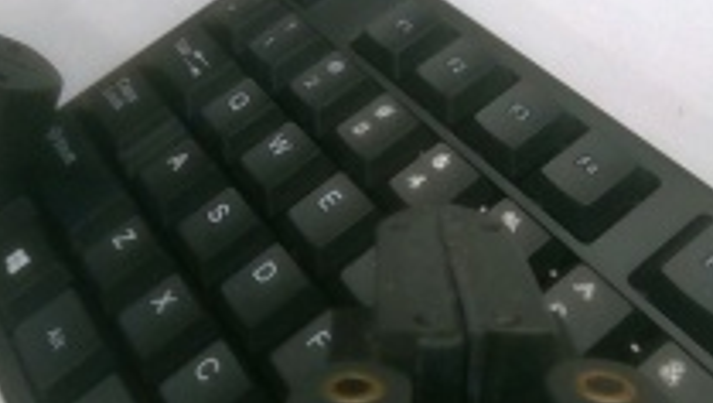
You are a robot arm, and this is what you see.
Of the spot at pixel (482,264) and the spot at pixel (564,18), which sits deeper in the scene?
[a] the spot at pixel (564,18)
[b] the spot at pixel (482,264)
[a] the spot at pixel (564,18)
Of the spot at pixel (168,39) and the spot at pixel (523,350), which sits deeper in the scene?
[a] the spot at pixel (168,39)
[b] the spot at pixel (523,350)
[a] the spot at pixel (168,39)
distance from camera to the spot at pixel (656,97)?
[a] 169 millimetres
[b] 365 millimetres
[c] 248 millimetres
[a] 169 millimetres
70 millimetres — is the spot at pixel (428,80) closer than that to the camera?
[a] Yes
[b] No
[b] No
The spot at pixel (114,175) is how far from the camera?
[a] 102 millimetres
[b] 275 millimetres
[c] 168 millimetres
[c] 168 millimetres
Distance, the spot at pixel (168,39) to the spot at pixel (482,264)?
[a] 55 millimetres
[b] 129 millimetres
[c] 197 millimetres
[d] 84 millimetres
[b] 129 millimetres
